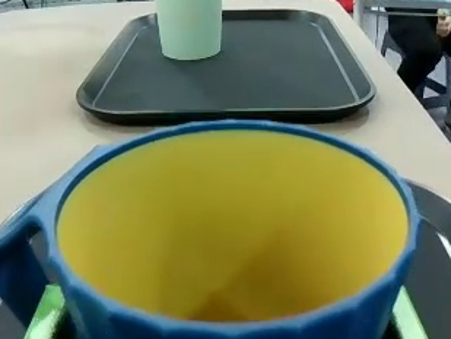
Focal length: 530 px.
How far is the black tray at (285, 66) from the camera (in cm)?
53.8
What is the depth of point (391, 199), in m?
0.107
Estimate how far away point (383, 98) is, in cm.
46.1
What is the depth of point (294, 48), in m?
0.590
